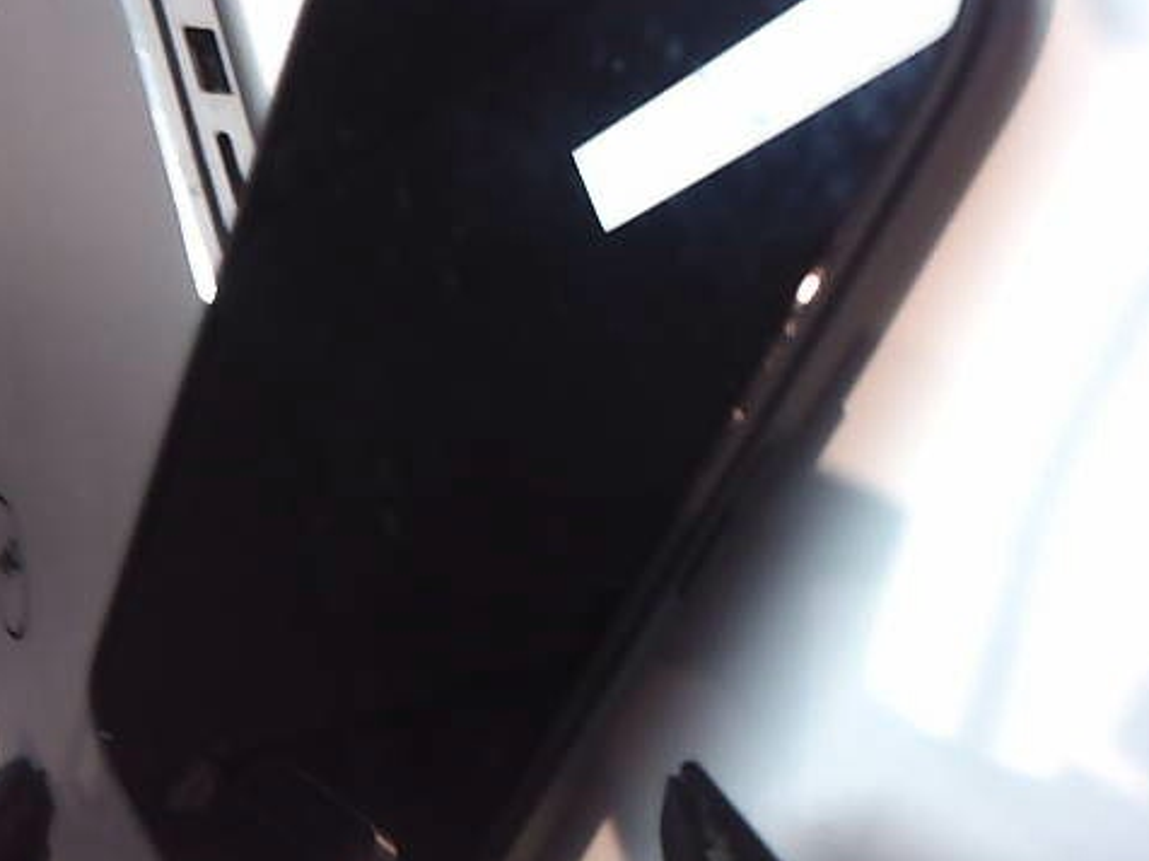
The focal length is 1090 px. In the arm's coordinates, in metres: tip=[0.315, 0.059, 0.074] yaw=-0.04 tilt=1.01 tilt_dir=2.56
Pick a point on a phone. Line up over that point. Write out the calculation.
Phone: at (648, 85)
Spot straight below the gripper: (594, 733)
Gap right in the picture ≈ 0.003 m
Gap up in the picture ≈ 0.063 m
Picture right, in the arm's axes = (cos(yaw), sin(yaw)) = (cos(-0.04), sin(-0.04)) = (0.999, -0.040)
Picture up, in the arm's axes = (-sin(yaw), cos(yaw)) = (0.040, 0.999)
Move = gap right × picture right + gap up × picture up = 0.003 × (0.999, -0.040) + 0.063 × (0.040, 0.999) = (0.006, 0.063) m
Goal = tip + move = (0.315, 0.059) + (0.006, 0.063) = (0.321, 0.122) m
Length of the move = √(0.006² + 0.063²) = 0.063 m
Already lined up (within 0.02 m)? 0.063 ≥ 0.02, so no
